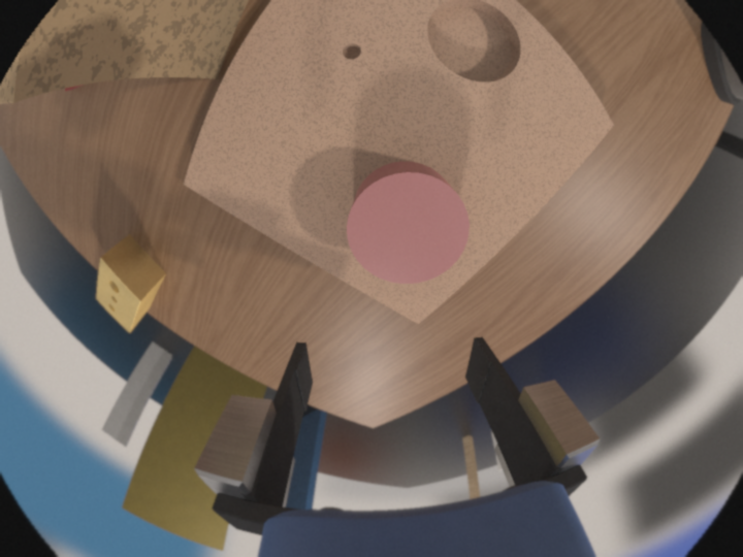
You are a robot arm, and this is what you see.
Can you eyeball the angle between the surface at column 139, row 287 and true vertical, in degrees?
0°.
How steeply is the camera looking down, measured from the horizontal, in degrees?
54°.
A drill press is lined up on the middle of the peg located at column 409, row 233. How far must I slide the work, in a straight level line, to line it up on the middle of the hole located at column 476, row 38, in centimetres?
9.7 cm.
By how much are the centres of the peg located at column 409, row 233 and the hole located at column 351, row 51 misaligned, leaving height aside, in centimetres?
8.4 cm.
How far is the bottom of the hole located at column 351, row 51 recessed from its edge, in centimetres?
0.6 cm.
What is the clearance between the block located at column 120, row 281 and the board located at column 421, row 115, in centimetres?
10.2 cm.
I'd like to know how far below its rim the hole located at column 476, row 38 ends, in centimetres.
1.2 cm.
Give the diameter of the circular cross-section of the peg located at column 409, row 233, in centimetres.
5.3 cm.
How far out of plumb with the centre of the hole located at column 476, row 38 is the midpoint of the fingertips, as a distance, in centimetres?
14.4 cm.
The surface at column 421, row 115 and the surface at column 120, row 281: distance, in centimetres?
23.8 cm.
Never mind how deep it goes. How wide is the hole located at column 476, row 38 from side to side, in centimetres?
4.6 cm.
